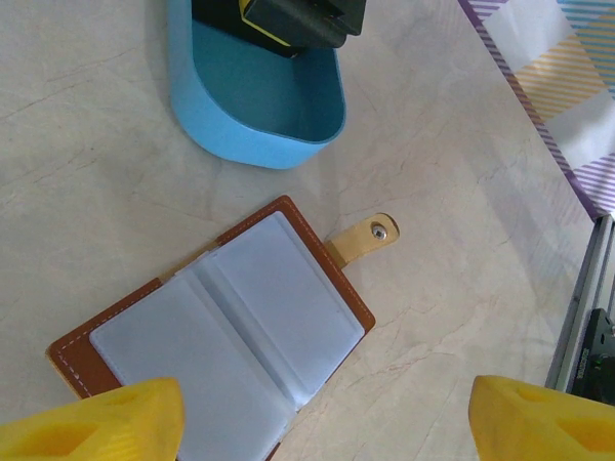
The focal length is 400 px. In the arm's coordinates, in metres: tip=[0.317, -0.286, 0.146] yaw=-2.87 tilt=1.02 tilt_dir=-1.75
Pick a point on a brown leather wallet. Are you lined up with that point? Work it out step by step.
Brown leather wallet: pixel (72, 353)
Going straight down, the gripper lands at: (169, 414)
Error right in the picture ≈ -0.046 m
Error up in the picture ≈ 0.020 m
Picture right, in the arm's axes = (cos(yaw), sin(yaw)) = (cos(-2.87), sin(-2.87)) = (-0.963, -0.268)
Picture up, in the arm's axes = (-sin(yaw), cos(yaw)) = (0.268, -0.963)
Move = error right × picture right + error up × picture up = -0.046 × (-0.963, -0.268) + 0.020 × (0.268, -0.963) = (0.050, -0.007) m
New position = tip + move = (0.317, -0.286) + (0.050, -0.007) = (0.367, -0.293) m
Length of the move = √(0.050² + (-0.007)²) = 0.050 m
Lined up (within 0.02 m)? 0.050 ≥ 0.02, so no
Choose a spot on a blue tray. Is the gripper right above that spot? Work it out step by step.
Blue tray: pixel (256, 107)
Going straight down, the gripper lands at: (169, 414)
Error right in the picture ≈ 0.027 m
Error up in the picture ≈ 0.192 m
Picture right, in the arm's axes = (cos(yaw), sin(yaw)) = (cos(-2.87), sin(-2.87)) = (-0.963, -0.268)
Picture up, in the arm's axes = (-sin(yaw), cos(yaw)) = (0.268, -0.963)
Move = error right × picture right + error up × picture up = 0.027 × (-0.963, -0.268) + 0.192 × (0.268, -0.963) = (0.025, -0.192) m
New position = tip + move = (0.317, -0.286) + (0.025, -0.192) = (0.342, -0.478) m
Length of the move = √(0.025² + (-0.192)²) = 0.194 m
Lined up (within 0.02 m)? 0.194 ≥ 0.02, so no
